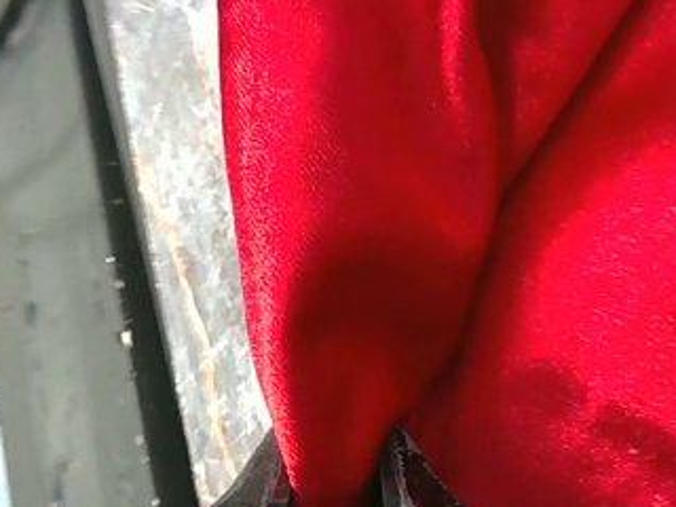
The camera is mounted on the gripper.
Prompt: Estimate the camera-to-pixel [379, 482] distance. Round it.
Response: 12 cm.

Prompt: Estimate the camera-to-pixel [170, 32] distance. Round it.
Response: 22 cm.

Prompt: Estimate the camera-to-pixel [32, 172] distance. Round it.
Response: 30 cm.

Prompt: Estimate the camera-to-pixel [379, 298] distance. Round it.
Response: 12 cm.

